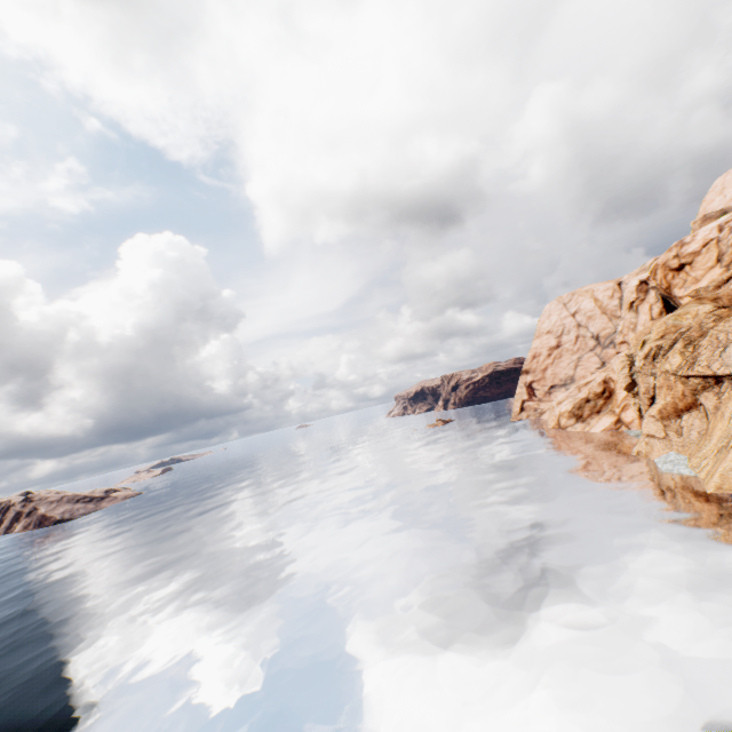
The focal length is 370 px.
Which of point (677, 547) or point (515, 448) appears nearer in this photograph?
point (677, 547)

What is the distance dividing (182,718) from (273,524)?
31467mm

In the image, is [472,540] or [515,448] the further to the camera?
[515,448]

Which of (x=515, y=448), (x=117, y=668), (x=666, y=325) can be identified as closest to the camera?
(x=117, y=668)

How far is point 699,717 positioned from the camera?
13.0m

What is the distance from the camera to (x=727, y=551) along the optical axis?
21.5 meters

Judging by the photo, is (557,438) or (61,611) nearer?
(61,611)

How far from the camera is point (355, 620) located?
77.8 feet

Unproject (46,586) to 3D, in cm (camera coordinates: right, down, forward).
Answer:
(-4127, 2842, 4725)

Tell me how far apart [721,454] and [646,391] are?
13.6 m

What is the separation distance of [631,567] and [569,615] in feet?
20.0

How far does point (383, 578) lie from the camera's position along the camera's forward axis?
92.8 ft

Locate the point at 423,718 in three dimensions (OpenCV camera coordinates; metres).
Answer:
(2.46, 15.02, 15.58)

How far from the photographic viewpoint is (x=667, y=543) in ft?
77.8

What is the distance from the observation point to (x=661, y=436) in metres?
39.9

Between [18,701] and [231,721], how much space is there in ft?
58.1

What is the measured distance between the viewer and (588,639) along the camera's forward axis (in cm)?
1758

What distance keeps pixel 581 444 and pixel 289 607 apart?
4482cm

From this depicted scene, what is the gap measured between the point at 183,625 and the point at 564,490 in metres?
36.1

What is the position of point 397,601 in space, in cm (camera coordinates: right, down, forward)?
(213, 1589, 2475)

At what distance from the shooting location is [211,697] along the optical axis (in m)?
20.0

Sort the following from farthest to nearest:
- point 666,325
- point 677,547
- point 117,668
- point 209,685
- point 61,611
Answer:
1. point 666,325
2. point 61,611
3. point 117,668
4. point 677,547
5. point 209,685

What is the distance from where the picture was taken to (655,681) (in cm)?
1474
